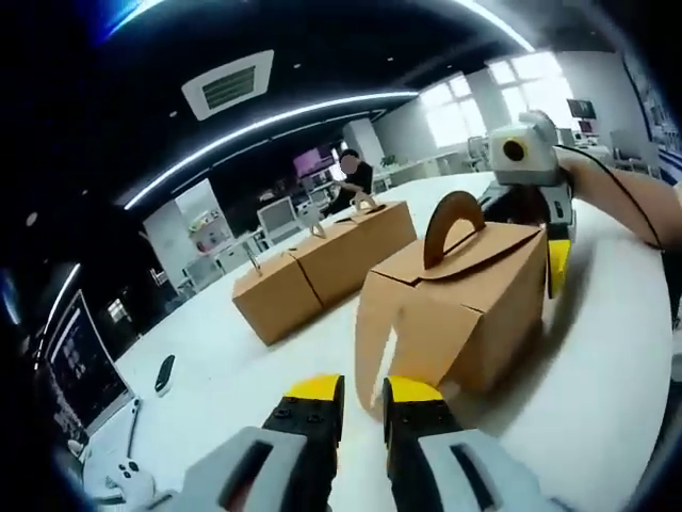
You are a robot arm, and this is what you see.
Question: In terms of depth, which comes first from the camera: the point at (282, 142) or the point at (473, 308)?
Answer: The point at (473, 308)

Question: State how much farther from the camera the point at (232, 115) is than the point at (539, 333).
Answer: 2.13 meters

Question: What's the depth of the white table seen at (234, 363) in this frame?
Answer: 0.27 meters

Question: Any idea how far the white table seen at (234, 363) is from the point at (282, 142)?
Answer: 5.38 meters

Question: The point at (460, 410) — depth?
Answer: 0.12 meters

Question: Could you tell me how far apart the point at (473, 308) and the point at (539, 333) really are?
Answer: 0.11 meters

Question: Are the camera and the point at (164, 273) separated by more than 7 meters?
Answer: No

